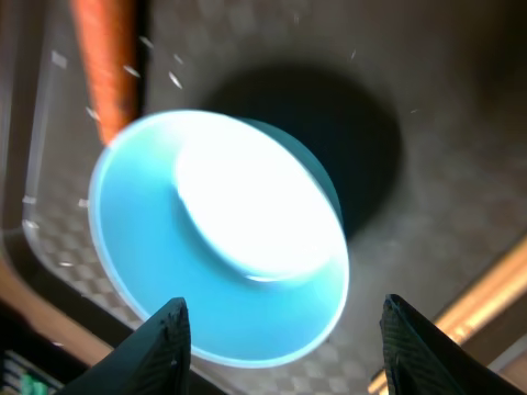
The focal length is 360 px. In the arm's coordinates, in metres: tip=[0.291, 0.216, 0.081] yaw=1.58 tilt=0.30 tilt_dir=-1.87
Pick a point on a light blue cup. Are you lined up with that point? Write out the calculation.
Light blue cup: pixel (261, 323)
Going straight down, the gripper lands at: (343, 207)
Gap right in the image ≈ -0.033 m
Gap up in the image ≈ -0.053 m
Image right, in the arm's axes = (cos(yaw), sin(yaw)) = (cos(1.58), sin(1.58)) = (-0.009, 1.000)
Image up, in the arm's axes = (-sin(yaw), cos(yaw)) = (-1.000, -0.009)
Move = gap right × image right + gap up × image up = -0.033 × (-0.009, 1.000) + (-0.053) × (-1.000, -0.009) = (0.053, -0.033) m
Target = tip + move = (0.291, 0.216) + (0.053, -0.033) = (0.344, 0.183) m
Length of the move = √(0.053² + (-0.033)²) = 0.062 m
Lined up (within 0.02 m)? 0.062 ≥ 0.02, so no
